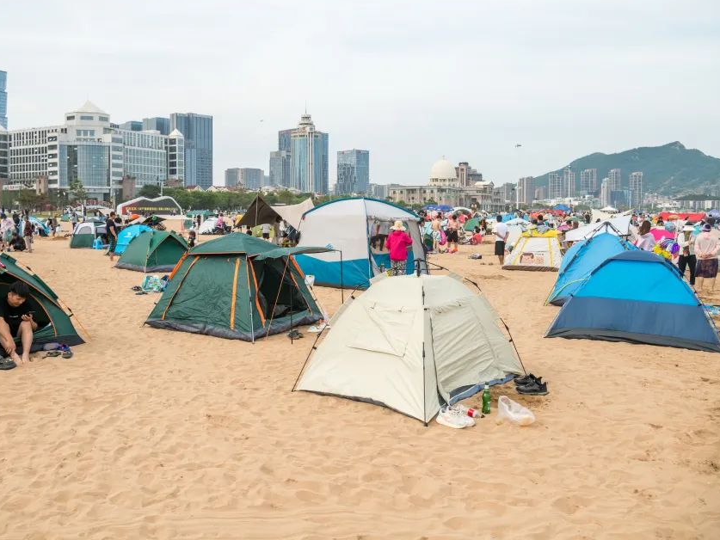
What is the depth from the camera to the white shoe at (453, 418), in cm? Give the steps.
Edge pixels: (438, 413), (475, 422)
True size across the view: about 40.1 cm
Size in pixels = sqrt((475 - 438)^2 + (422 - 413)^2) = 38 px
Focal length: about 560 px
Distance = focal length * true size / size in pixels = 560 * 40.1 / 38 = 590.9 cm
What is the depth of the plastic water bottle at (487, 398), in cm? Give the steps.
Edge pixels: (487, 385), (486, 414)
True size across the view: about 32.0 cm
Size in pixels = sqrt((487 - 486)^2 + (414 - 385)^2) = 29 px
Distance = focal length * true size / size in pixels = 560 * 32.0 / 29 = 617.9 cm
